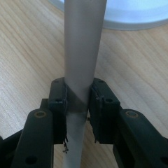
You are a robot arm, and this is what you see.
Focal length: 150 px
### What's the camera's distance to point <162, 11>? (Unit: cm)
14.2 centimeters

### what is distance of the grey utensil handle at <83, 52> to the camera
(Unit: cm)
7.3 centimeters

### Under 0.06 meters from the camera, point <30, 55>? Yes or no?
no

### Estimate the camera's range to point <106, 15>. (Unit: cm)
13.3 centimeters

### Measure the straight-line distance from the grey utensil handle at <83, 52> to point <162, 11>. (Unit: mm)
109 millimeters

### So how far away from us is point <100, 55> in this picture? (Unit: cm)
14.0 centimeters

